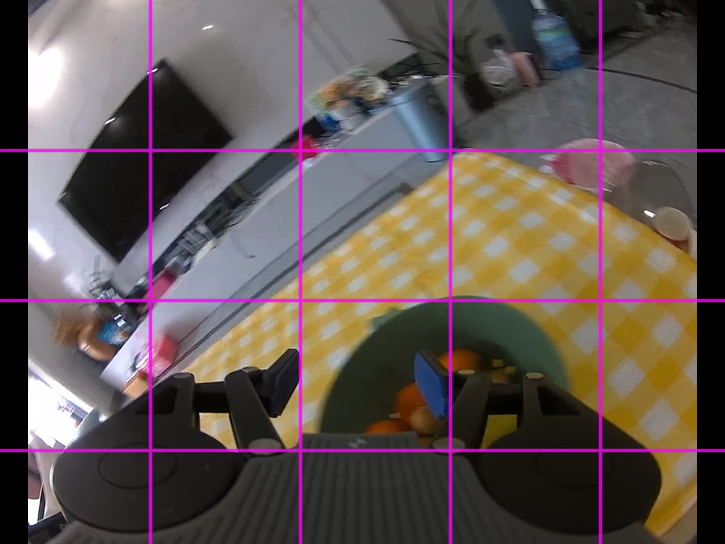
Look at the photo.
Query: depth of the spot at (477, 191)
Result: The camera is 43.4 centimetres from the spot at (477, 191).
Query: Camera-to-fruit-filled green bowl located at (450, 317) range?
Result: The fruit-filled green bowl located at (450, 317) sits about 25.8 centimetres away.
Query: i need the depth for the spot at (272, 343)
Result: Its depth is about 48.8 centimetres.
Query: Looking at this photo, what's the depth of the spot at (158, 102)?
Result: Estimated at 125.2 centimetres.
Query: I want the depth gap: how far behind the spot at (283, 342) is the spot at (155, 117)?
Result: It's 82.0 centimetres deeper.
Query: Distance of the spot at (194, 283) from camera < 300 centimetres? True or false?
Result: True
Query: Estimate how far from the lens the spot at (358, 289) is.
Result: Its depth is about 44.9 centimetres.
